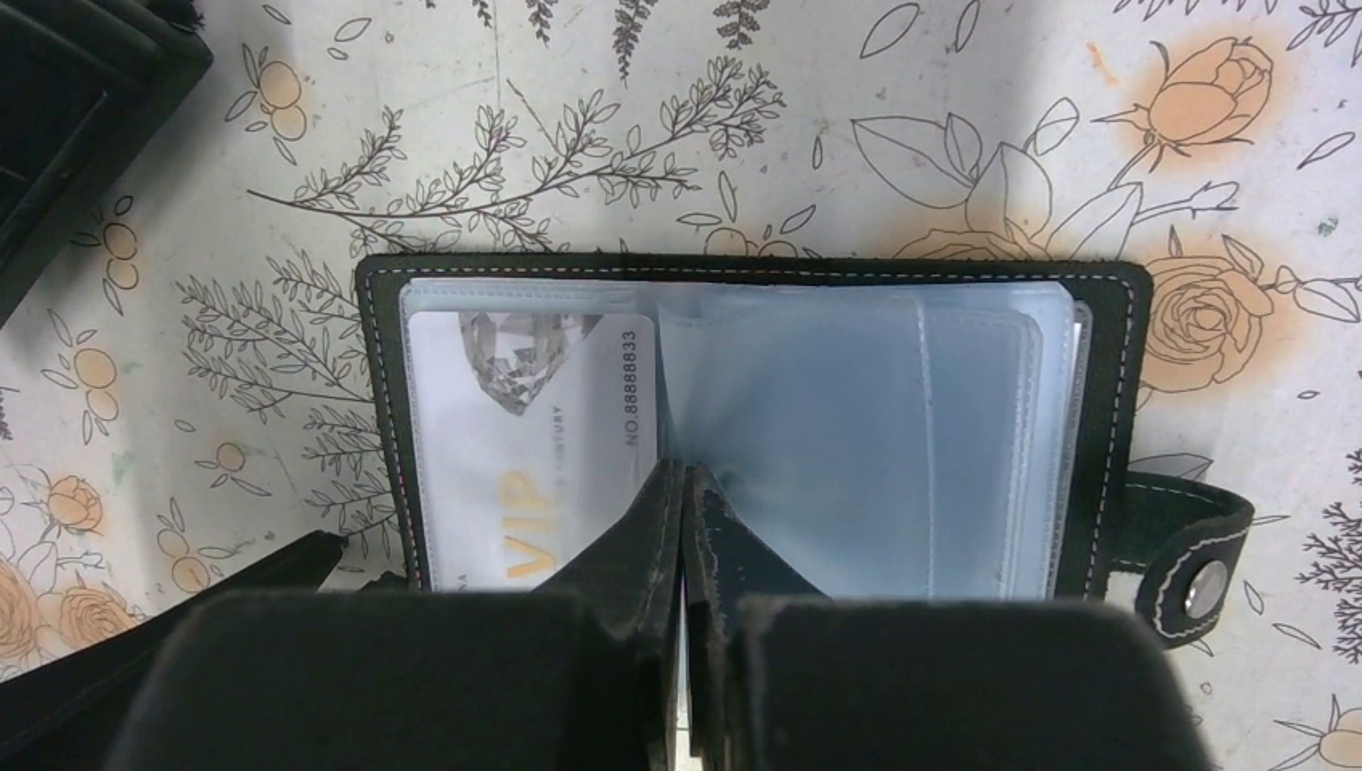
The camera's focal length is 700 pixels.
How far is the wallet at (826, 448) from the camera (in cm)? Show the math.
Actual span ≈ 16.2 cm
Endpoints: (383, 441), (1128, 454)
Apparent span = √((1128 − 383)² + (454 − 441)²) = 745 px
Distance = focal length × actual span / apparent span = 700 × 16.2 / 745 = 15.2 cm
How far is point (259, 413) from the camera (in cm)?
17.4
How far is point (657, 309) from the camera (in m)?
0.144
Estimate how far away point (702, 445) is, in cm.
14.9
